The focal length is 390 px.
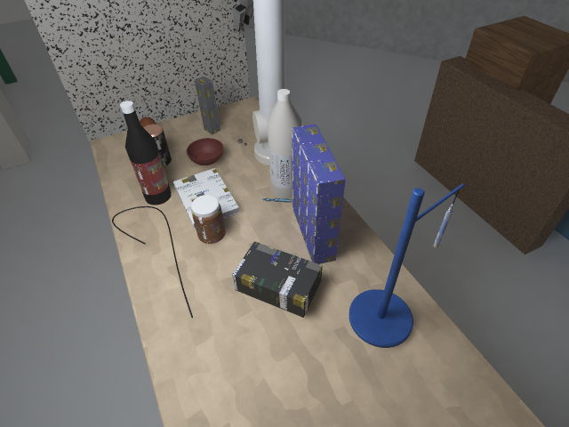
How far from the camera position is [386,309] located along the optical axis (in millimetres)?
823

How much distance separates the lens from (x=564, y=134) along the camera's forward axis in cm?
159.8

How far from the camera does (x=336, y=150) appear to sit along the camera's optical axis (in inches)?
102.71

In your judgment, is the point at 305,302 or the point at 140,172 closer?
the point at 305,302

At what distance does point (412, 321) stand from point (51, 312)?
1670 mm

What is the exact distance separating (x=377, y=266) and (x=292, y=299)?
251 millimetres

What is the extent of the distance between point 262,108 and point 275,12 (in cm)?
27.3

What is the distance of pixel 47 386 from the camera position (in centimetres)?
158.0

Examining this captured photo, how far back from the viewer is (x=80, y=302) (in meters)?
1.844

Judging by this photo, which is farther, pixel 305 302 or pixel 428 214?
pixel 428 214

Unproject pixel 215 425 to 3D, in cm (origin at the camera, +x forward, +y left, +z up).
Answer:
(72.5, 12.6, -38.9)

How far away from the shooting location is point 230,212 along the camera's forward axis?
108.7 cm

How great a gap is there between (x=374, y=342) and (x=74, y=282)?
5.394 ft

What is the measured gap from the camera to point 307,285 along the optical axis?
856 millimetres

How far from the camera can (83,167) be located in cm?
254.1

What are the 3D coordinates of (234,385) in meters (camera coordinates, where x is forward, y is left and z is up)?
(0.774, 0.098, -0.337)

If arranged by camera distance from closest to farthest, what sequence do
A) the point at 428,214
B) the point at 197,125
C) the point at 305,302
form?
the point at 305,302
the point at 197,125
the point at 428,214

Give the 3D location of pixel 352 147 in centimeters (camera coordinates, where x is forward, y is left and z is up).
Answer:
(263.2, -45.3, 44.1)

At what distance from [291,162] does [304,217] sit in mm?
167

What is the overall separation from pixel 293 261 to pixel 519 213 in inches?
59.99

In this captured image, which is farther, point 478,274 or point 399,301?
point 478,274

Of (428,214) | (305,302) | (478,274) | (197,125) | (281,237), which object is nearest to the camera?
(305,302)

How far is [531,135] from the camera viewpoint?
1732 mm
